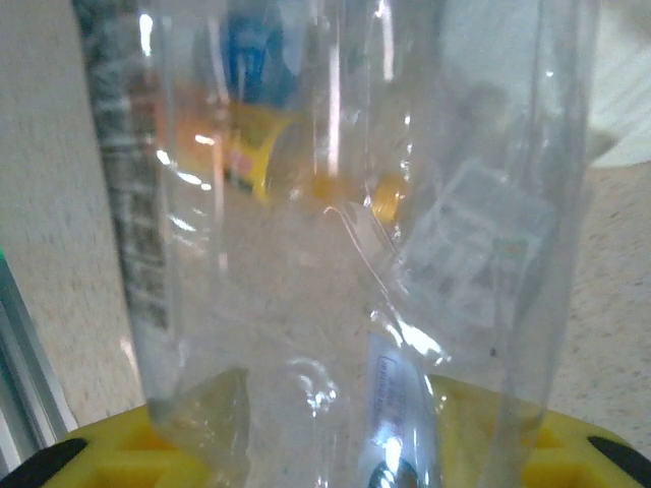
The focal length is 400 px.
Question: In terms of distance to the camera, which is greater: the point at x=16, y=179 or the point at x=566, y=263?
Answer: point at x=16, y=179

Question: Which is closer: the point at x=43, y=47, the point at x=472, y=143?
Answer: point at x=472, y=143

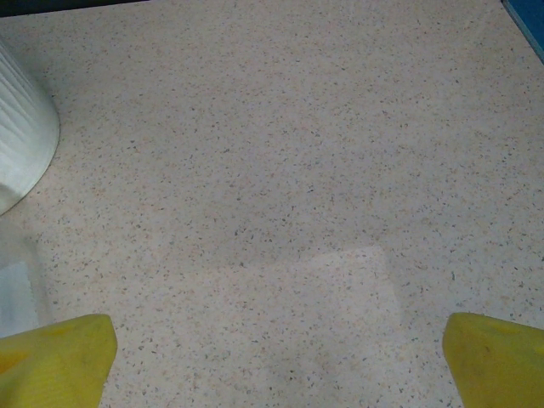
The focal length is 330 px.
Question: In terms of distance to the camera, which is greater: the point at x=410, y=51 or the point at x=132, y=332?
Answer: point at x=410, y=51

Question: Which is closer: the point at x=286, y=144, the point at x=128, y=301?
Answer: point at x=128, y=301

